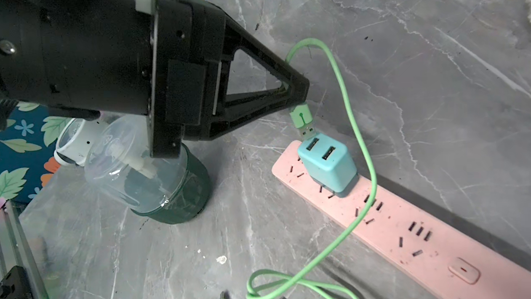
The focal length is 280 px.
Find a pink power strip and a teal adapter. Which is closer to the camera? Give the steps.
Pink power strip: at (490, 291), depth: about 17.8 cm
Teal adapter: at (325, 155), depth: about 22.0 cm
Depths: 17.8 < 22.0
Closer to the camera: pink power strip
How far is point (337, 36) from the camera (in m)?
0.40
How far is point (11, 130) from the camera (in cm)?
56.3
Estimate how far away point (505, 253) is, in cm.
20.7
